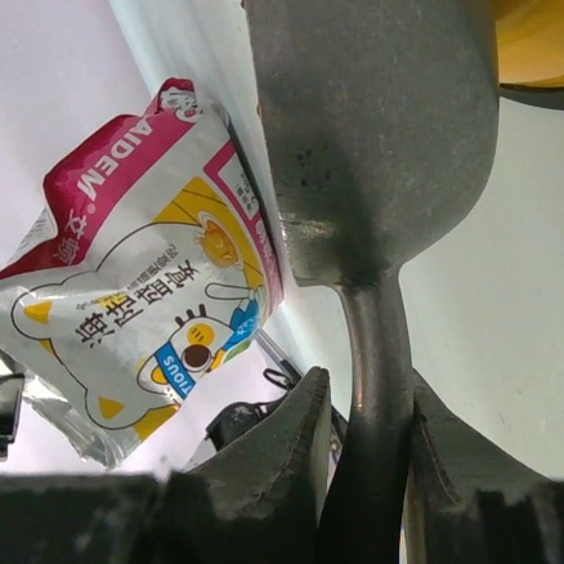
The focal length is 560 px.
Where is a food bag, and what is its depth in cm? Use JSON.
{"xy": [130, 299], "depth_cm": 45.1}
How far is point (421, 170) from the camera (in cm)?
9.6
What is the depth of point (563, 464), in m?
0.278
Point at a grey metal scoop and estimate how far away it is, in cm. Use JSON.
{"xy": [374, 67], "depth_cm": 8.5}
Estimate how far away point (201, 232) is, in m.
0.470
